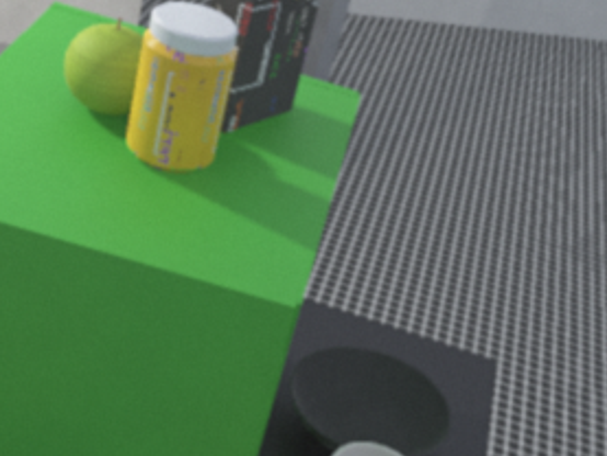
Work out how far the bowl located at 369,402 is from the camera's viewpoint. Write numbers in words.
One hundred twenty-two centimetres.

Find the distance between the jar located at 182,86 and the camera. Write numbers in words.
Eighty-four centimetres.

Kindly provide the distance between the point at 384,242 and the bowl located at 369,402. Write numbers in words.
One hundred seventy-five centimetres.

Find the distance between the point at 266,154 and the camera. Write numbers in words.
Ninety-five centimetres.

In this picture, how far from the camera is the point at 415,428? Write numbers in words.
One hundred nineteen centimetres.

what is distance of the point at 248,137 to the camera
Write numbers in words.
Ninety-seven centimetres.

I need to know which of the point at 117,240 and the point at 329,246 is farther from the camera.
The point at 329,246.

